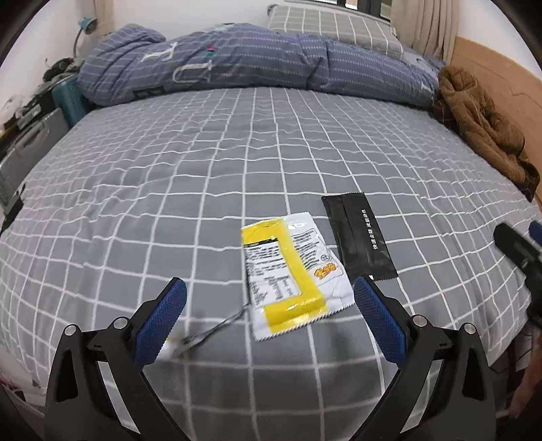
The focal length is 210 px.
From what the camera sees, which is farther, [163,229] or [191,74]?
[191,74]

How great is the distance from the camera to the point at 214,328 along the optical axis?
0.472 feet

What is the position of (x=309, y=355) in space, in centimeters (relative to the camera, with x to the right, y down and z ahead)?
(3.0, 9.7, 12.9)

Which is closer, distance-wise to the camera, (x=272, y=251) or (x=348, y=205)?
(x=272, y=251)

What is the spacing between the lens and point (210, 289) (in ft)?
0.558

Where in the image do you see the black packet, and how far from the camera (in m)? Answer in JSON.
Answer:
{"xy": [359, 237], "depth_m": 0.202}

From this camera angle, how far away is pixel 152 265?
0.176 metres

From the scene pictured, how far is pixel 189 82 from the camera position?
585 mm

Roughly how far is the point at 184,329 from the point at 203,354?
0.026 metres

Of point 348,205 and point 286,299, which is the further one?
point 348,205

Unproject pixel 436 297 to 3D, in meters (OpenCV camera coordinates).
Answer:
(0.169, 0.075, 0.150)

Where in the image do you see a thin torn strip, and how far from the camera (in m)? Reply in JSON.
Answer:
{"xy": [203, 336], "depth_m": 0.139}

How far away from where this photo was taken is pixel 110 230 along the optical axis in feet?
0.626

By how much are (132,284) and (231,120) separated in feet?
1.227

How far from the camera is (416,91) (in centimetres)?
58.9

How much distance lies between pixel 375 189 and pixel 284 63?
559 mm

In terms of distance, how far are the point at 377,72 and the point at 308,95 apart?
309 mm

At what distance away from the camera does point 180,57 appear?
20.05 inches

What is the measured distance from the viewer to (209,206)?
0.232 meters

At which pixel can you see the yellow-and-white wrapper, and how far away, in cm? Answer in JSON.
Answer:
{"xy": [291, 275], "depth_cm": 16.9}

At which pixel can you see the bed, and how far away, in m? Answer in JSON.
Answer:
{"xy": [237, 163], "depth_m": 0.287}
